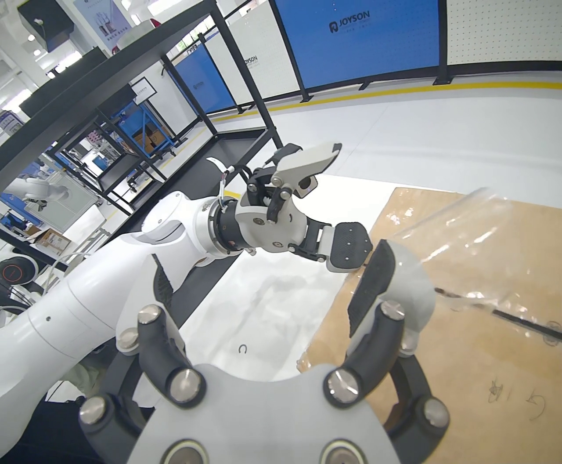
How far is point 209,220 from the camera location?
240mm

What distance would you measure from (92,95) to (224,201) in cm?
44.5

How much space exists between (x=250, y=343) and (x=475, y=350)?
0.341 m

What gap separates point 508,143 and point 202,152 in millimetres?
1653

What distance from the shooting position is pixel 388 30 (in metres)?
1.625

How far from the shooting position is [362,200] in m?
0.488

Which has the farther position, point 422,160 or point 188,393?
point 422,160

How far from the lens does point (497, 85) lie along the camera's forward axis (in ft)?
4.643

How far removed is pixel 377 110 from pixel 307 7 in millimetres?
1116

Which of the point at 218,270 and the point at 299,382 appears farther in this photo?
the point at 218,270

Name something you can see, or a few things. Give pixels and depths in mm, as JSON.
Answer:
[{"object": "white table", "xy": [263, 307], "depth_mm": 432}, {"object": "cardboard box", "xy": [461, 317], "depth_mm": 165}]

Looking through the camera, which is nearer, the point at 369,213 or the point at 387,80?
the point at 369,213

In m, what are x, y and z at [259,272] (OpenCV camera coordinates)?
(-0.044, 0.092, 0.487)

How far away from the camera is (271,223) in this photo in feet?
0.674

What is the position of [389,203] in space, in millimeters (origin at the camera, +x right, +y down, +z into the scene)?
(134, -35, 252)

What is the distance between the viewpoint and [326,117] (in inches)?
84.06

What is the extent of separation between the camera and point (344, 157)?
1.623 meters

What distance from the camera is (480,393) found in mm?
136
